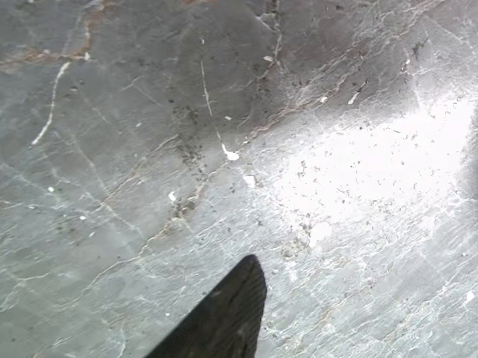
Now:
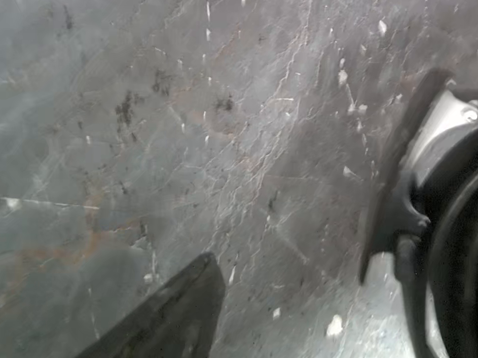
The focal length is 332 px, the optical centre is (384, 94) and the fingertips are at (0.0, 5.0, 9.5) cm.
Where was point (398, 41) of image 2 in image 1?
out of view
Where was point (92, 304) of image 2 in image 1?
[204, 56]
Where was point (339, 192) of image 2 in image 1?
out of view
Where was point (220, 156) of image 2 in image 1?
out of view
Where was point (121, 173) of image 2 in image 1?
out of view
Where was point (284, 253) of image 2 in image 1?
[409, 104]
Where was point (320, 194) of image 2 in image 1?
[467, 65]
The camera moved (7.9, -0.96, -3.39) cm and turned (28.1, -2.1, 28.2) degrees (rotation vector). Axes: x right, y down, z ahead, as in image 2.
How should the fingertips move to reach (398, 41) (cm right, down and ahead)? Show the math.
Same point in image 1: out of view, so can't triangulate
Depth by eye ≈ 19.5 cm
Right of the camera ≈ 0.9 cm
Down from the camera ≈ -2.9 cm
From the fingertips = (right, down, depth) - fingertips = (0.9, -2.9, 19.5) - (0.0, 5.0, 9.5) = (0.9, -7.9, 10.0) cm
Between the fingers? no
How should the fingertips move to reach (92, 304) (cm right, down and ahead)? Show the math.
Same point in image 1: (204, 56)
Lens distortion: small
Corrected for the turn = (204, 56) rotated by (-28.1, 2.1, -28.2) degrees = (243, 319)
Disparity in x = 243 - 92 = 151 px
Pixels from centre = 243 - 384 = -141 px
Depth = (focal length · move right - pixels from centre · move ahead) / disparity = (332 · 7.9 - (-141) · (-3.39)) / 151 = (2622.8 - 477.99) / 151 = 2144.81 / 151 = 14.2 cm
Right of the camera ≈ -12.5 cm
Down from the camera ≈ 8.5 cm
From the fingertips = (right, down, depth) - fingertips = (-12.5, 8.5, 14.2) - (0.0, 5.0, 9.5) = (-12.5, 3.5, 4.7) cm
Between the fingers? no
